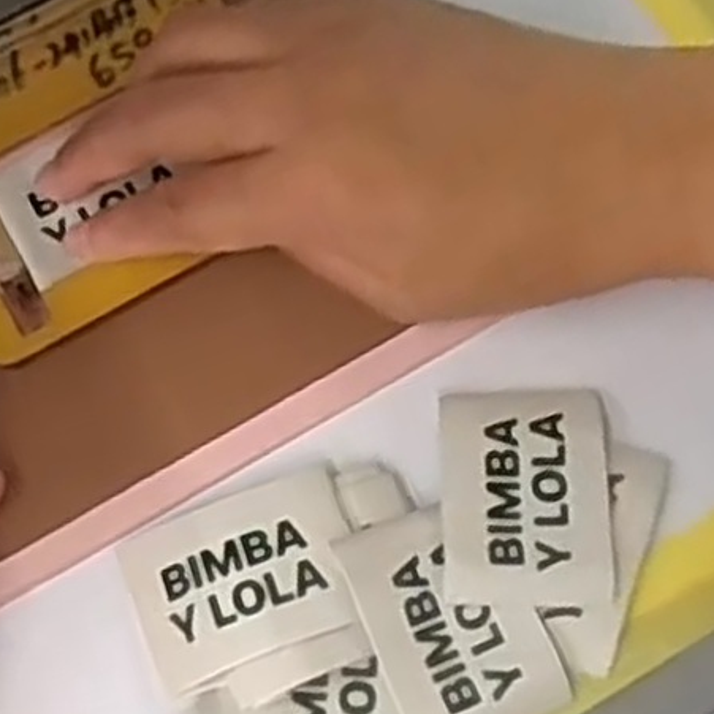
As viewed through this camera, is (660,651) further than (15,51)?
No

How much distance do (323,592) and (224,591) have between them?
24 millimetres

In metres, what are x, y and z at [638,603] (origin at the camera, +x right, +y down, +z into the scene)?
(0.069, 0.061, 0.300)

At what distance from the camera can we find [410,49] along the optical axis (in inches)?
11.21

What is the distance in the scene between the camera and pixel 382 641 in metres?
0.285

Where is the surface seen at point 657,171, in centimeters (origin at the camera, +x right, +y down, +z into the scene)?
(6.7, -4.1, 27.5)

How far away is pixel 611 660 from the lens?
0.293 meters

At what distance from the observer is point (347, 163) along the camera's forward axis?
0.275 meters

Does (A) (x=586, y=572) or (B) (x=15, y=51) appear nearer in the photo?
(A) (x=586, y=572)

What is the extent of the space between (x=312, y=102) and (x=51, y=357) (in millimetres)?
99

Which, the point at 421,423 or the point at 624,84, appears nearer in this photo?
the point at 624,84

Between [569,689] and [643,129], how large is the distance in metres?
0.132

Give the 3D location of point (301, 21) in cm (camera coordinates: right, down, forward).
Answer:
(-1.4, -8.1, 29.2)

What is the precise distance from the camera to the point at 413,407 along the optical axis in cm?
31.3

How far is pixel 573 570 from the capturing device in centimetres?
29.6

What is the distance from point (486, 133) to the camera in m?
0.275

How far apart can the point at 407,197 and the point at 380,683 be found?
0.376 feet

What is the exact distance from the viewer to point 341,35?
0.941 ft

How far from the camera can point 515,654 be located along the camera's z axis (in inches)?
11.40

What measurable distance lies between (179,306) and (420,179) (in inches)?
3.18

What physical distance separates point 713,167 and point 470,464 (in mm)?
90
